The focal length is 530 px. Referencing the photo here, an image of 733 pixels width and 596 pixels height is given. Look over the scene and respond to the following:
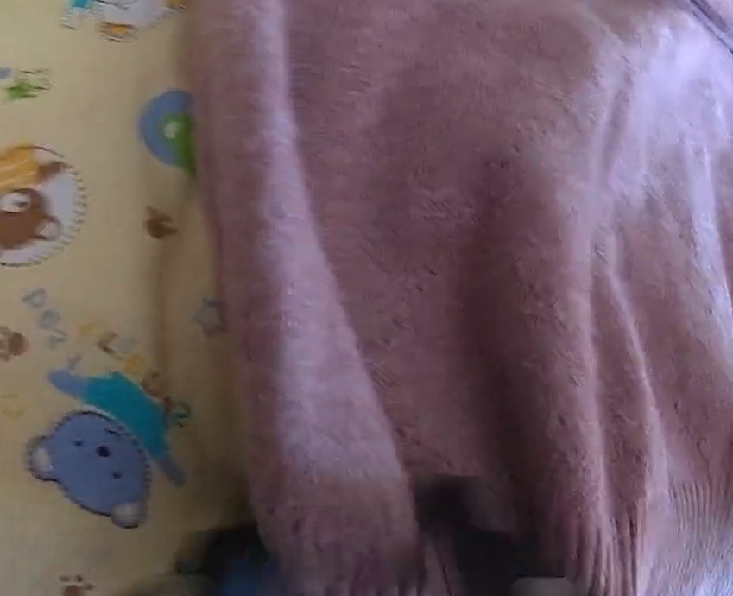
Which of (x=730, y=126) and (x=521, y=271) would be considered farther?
(x=730, y=126)

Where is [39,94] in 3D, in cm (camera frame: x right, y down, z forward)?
(-8.9, -5.9, 11.9)

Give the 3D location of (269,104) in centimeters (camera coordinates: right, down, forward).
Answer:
(-2.4, -4.9, 12.5)

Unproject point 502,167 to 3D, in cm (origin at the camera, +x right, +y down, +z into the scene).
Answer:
(3.6, -3.6, 13.9)

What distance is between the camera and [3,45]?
11.7cm

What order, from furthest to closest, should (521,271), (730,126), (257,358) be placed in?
1. (730,126)
2. (521,271)
3. (257,358)

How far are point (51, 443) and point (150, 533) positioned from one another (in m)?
0.032

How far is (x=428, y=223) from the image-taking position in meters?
0.138

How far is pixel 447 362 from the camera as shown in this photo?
0.131 m

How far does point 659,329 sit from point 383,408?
0.360 feet

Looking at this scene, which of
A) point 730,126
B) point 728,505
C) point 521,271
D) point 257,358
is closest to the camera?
point 257,358

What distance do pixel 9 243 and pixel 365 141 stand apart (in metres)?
0.097

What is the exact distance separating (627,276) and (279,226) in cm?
11.9

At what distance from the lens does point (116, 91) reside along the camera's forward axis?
0.418 feet

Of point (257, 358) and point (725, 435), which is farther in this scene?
point (725, 435)

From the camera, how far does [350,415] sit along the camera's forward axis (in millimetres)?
108

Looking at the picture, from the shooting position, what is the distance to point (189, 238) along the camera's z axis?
0.416 feet

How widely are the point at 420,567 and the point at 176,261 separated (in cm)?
9.0

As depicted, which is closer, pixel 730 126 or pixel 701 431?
pixel 701 431

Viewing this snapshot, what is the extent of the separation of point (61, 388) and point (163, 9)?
0.114m

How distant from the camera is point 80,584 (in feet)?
0.327

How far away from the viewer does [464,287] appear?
134 mm

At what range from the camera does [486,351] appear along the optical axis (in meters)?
0.130
